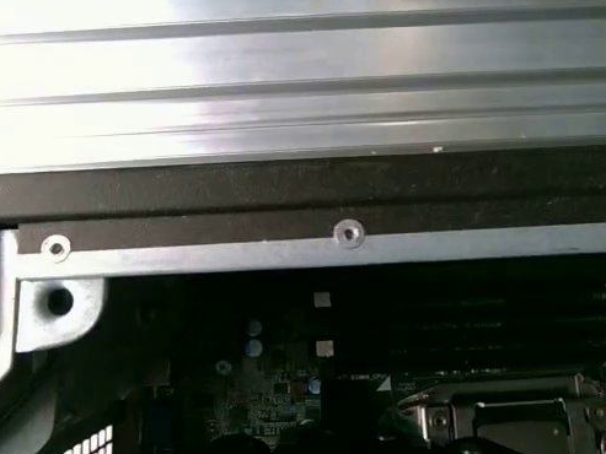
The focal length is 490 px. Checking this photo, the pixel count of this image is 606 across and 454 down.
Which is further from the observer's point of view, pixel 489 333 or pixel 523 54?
pixel 523 54

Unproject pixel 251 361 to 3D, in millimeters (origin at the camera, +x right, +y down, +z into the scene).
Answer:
(-23, 61, 224)

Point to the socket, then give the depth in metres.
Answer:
(519,431), 0.209 metres

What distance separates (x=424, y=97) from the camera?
265 mm

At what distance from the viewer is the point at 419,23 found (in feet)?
0.89

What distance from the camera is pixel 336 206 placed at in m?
0.08

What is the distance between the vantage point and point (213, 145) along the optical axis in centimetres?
26.3

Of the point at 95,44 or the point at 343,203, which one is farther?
the point at 95,44

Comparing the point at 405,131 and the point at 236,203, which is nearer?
the point at 236,203

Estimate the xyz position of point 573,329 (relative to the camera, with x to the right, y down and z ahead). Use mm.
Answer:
(124, 47, 221)

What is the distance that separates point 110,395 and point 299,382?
0.316 feet

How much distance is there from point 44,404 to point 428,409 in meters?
0.17

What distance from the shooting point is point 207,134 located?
264mm

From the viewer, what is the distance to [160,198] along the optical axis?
0.08 m

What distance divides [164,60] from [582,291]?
0.25 m

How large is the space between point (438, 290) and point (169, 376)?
0.409 ft

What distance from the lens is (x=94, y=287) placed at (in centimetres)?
8.4

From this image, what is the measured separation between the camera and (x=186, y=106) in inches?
10.48
